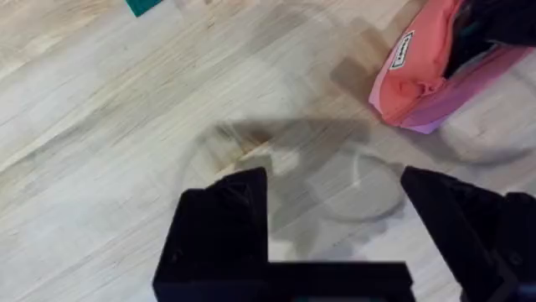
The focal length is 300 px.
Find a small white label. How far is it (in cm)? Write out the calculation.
Position in the image: (399, 61)
Opposite edges: (395, 69), (409, 33)
Size in pixels = sqrt((409 - 395)^2 + (69 - 33)^2) = 39 px
Actual size ≈ 3.8 cm
Distance from the camera = focal length * actual size / size in pixels = 300 * 3.8 / 39 = 29.2 cm
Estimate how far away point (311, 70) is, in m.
0.345
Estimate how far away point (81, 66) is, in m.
0.355
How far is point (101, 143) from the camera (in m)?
0.354
